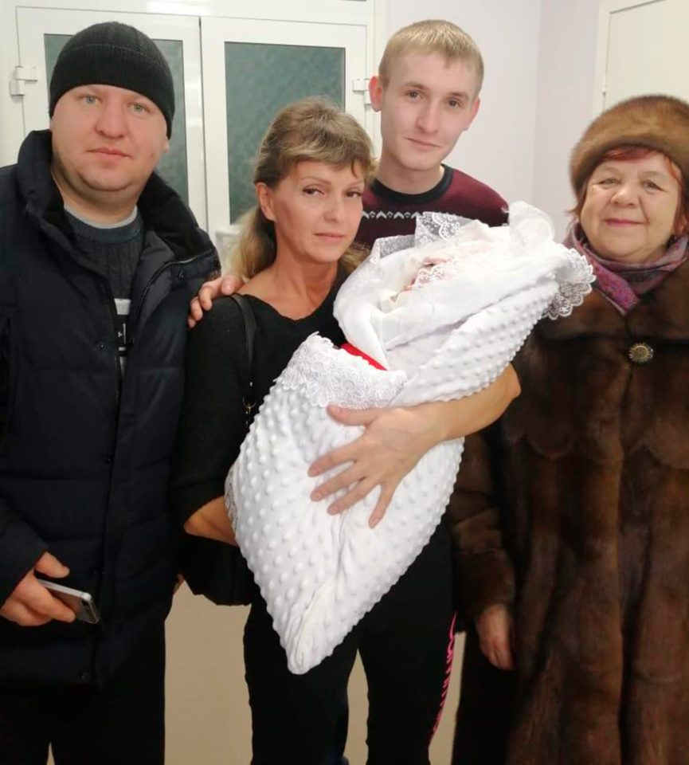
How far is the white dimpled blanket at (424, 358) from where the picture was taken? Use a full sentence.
The range from the camera to the white dimpled blanket at (424, 358) is 138 centimetres.

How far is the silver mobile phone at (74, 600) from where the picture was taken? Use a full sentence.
The range from the camera to the silver mobile phone at (74, 600) is 140 centimetres.

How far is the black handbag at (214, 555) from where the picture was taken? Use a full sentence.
The range from the camera to the black handbag at (214, 555) is 150 centimetres.

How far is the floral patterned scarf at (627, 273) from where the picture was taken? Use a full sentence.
The range from the camera to the floral patterned scarf at (627, 273) is 150 centimetres.

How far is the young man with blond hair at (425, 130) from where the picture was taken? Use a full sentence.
The range from the camera to the young man with blond hair at (425, 130) is 173 centimetres.

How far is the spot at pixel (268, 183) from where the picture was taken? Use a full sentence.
The range from the camera to the spot at pixel (268, 183) is 149 centimetres.

